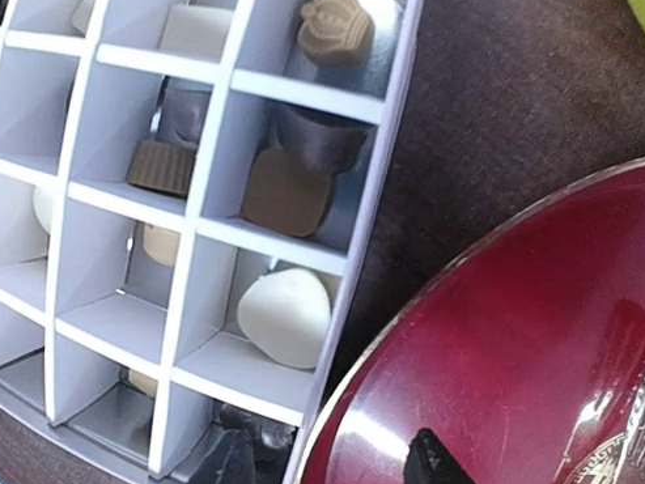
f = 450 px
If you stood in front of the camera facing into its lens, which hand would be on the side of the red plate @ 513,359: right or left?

Left.

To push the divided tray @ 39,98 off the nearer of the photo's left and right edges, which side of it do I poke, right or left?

Right.

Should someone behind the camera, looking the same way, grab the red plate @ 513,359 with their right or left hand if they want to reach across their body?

Left.

